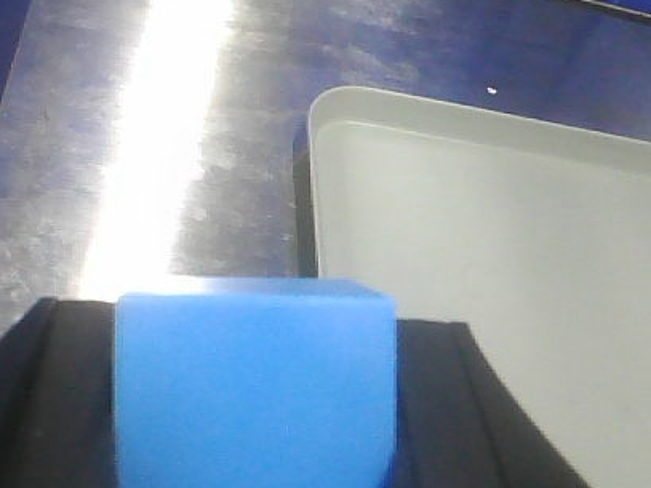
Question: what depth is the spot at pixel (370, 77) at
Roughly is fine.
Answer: 43 centimeters

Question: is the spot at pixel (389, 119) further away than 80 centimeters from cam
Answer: No

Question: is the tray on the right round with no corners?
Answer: no, the tray has straight sides and a rounded corner.

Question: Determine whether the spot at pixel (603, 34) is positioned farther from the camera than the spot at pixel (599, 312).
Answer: Yes

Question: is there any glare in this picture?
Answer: yes, there's a bright streak of reflected light on the left side of the metal surface.

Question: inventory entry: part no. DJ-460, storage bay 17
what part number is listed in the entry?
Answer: the part number listed is DJ-460.

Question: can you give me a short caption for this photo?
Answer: a gripper holds a blue block beside a pale tray on a shiny metal surface.

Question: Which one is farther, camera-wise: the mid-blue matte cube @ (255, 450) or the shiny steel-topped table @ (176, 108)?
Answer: The shiny steel-topped table

